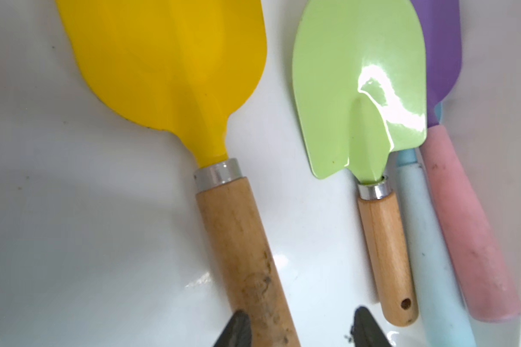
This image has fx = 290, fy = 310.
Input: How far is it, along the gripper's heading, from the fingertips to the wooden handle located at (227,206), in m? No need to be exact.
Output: Around 0.03 metres forward.
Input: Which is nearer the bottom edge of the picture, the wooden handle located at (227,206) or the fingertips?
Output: The fingertips are nearer the bottom of the picture than the wooden handle located at (227,206).
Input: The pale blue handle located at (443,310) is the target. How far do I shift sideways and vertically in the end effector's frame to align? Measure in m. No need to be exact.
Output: The gripper should go 0.08 metres right and 0.05 metres down.
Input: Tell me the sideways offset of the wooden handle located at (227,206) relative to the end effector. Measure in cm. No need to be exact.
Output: Close to 3 centimetres left.
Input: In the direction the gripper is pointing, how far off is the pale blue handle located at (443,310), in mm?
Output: That'd be 44 millimetres.
